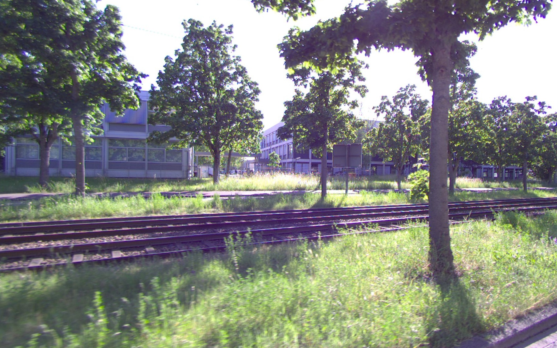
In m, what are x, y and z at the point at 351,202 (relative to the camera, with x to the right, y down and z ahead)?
(3.82, 1.42, 16.34)

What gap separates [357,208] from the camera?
48.6 ft

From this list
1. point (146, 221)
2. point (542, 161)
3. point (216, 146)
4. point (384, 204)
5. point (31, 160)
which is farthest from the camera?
point (542, 161)

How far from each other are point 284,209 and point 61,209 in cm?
801

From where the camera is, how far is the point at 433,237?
460 cm

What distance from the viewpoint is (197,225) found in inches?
380

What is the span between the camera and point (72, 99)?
37.9 ft

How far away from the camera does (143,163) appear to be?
1413 inches

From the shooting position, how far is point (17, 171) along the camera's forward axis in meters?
33.0

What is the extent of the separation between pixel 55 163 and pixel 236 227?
29485 millimetres

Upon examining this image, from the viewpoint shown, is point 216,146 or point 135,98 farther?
point 216,146

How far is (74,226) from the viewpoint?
9.51 m

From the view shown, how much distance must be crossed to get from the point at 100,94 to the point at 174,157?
26.4 meters

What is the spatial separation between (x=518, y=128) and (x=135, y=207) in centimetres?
3128

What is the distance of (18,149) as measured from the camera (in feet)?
110

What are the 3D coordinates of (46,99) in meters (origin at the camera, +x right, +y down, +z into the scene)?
(-7.59, -2.35, 10.71)

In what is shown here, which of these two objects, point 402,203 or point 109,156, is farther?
point 109,156

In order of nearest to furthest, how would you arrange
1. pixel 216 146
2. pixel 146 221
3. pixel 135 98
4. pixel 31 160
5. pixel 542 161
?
pixel 146 221
pixel 135 98
pixel 216 146
pixel 31 160
pixel 542 161

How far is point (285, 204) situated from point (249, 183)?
14.2 metres

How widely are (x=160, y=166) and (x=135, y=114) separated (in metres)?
6.01

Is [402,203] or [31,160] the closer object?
[402,203]

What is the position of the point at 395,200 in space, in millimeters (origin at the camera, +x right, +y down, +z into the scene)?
(6678, 1475, 17818)

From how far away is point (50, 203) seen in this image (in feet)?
36.7
